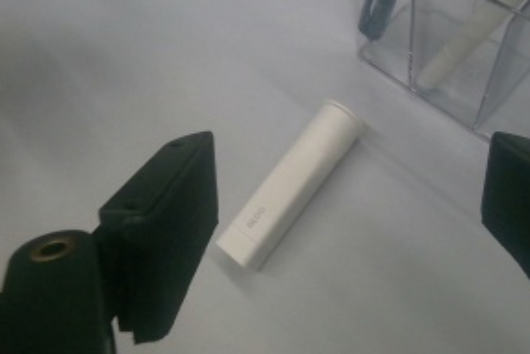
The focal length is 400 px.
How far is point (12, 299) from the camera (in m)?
0.052
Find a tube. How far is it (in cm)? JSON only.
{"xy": [288, 184], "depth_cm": 19.0}
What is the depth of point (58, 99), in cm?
27.4
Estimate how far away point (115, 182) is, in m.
0.234
